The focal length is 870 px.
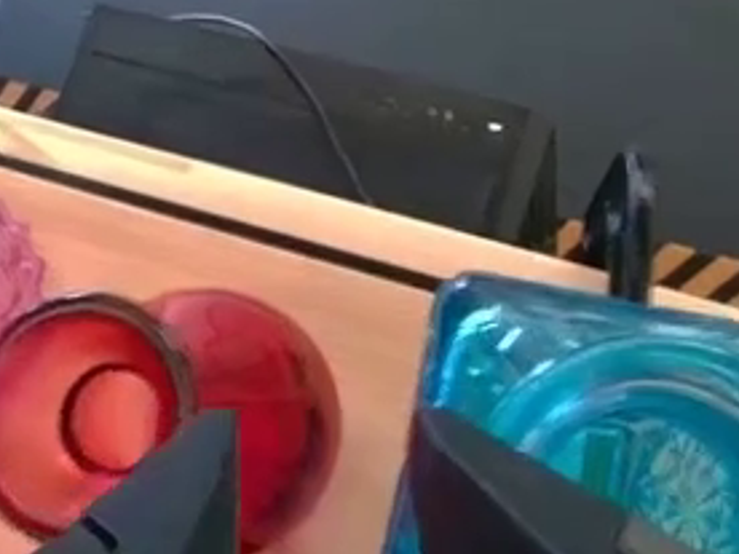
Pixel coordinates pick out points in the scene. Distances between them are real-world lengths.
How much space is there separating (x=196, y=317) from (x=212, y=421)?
0.10m

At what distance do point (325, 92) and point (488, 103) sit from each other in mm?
145

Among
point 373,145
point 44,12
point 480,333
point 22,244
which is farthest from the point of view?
point 44,12

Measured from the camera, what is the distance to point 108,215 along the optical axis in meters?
0.26

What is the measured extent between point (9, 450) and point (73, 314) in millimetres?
27

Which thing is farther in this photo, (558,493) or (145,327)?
(145,327)

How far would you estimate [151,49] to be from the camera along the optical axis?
2.693ft

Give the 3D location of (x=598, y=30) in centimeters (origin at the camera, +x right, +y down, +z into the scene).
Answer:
(31.8, -34.8, 127.9)

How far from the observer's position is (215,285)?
0.818ft

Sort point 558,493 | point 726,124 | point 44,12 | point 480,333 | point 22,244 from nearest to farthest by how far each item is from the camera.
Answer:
point 558,493 < point 480,333 < point 22,244 < point 726,124 < point 44,12

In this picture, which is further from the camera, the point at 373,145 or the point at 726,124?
the point at 726,124

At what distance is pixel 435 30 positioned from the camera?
130.2 cm

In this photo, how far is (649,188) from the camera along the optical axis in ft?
1.12

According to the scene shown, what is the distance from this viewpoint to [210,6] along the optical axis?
1.35 m

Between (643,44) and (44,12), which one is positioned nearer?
(643,44)

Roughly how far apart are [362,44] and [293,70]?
537mm

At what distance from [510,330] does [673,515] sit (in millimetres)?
37

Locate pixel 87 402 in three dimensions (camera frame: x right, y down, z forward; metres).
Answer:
(-0.053, 0.023, 0.156)

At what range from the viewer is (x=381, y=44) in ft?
4.29

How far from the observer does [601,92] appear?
1.26 m

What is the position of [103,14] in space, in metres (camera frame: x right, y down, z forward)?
(-0.263, -0.259, 0.830)

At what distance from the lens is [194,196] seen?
39.3 cm

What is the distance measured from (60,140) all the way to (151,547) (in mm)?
388
